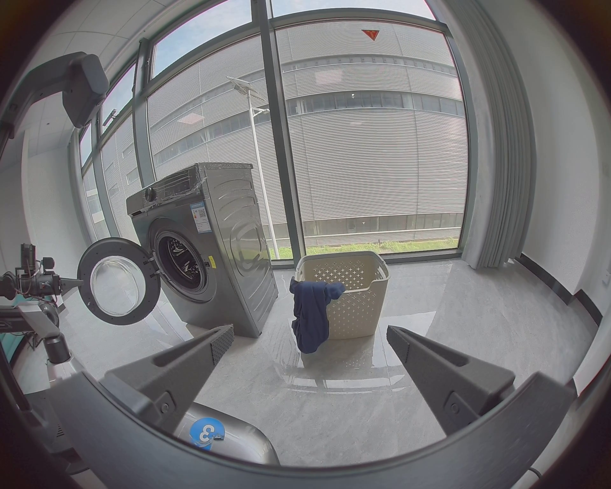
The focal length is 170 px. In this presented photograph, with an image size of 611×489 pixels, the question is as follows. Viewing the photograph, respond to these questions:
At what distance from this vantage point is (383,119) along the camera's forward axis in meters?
0.889

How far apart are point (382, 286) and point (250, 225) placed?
2.100 feet

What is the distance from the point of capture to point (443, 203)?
1059mm

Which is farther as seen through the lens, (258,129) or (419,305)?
(258,129)

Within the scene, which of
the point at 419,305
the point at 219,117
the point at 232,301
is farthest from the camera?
the point at 219,117

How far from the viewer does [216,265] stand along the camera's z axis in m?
0.589

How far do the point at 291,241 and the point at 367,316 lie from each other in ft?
2.428

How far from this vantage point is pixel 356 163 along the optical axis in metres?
1.054

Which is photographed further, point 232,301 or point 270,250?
point 270,250

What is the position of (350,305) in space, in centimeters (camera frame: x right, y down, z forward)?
(17.6, 24.1, 61.6)

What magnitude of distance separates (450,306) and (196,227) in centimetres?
131.6

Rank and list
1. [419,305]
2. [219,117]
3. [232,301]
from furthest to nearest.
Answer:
[219,117] → [419,305] → [232,301]

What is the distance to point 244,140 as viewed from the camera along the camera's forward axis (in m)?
1.065

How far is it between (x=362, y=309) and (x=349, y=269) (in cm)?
24.1

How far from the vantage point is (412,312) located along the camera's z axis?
2.549 ft

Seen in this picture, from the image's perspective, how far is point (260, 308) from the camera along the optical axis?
82.3 cm

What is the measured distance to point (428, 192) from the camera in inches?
41.25

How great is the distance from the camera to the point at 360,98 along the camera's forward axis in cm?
84.9

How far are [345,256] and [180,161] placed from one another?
5.333ft

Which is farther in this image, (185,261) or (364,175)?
(364,175)

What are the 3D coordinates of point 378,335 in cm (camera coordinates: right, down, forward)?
(35.3, 44.3, 70.1)

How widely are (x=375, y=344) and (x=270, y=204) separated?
3.737ft

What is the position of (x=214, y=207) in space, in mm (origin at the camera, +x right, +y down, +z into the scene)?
(-321, -128, 532)
